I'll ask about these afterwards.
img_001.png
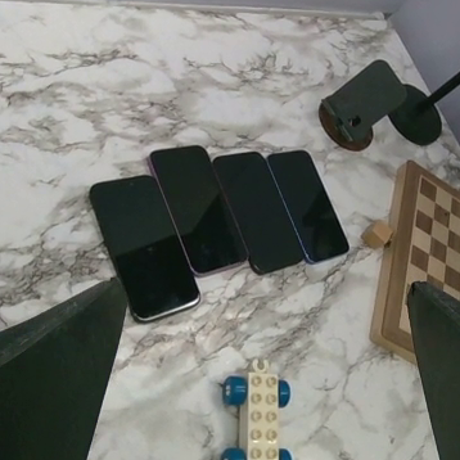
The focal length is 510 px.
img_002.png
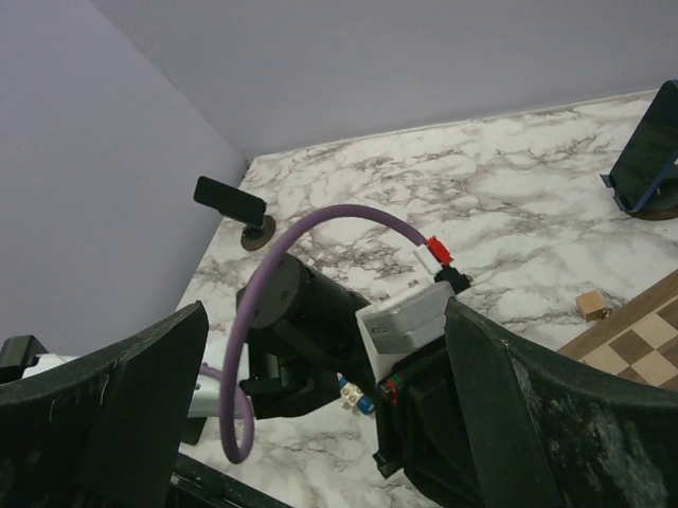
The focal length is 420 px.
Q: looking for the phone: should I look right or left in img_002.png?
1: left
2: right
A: 2
